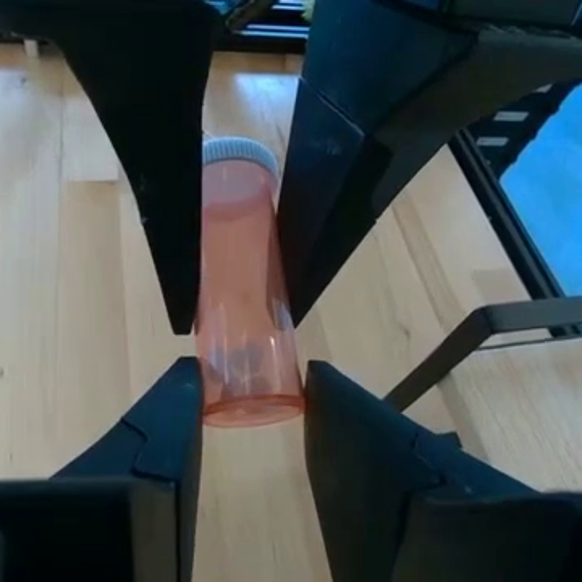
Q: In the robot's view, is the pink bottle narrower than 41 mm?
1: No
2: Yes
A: 2
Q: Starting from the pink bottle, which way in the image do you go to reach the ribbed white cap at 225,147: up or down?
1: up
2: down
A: 1
